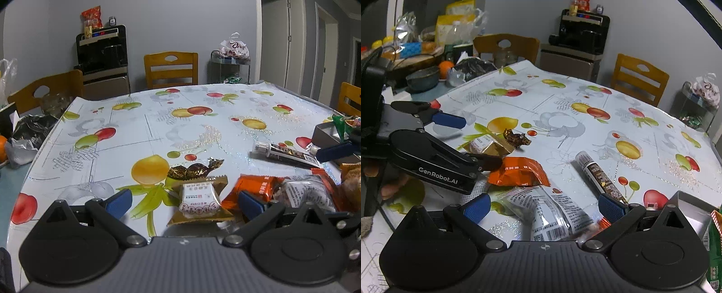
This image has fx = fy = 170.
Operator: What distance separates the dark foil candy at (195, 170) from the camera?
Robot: ~7.9 inches
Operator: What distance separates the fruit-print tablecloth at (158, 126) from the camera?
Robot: ~13.2 inches
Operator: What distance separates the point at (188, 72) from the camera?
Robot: ~48.7 inches
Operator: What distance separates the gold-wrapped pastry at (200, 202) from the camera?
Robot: ~5.6 inches
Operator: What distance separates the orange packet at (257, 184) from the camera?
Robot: ~6.1 inches
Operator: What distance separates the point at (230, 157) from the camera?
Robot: ~9.6 inches
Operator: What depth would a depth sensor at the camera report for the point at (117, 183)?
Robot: ~8.0 inches
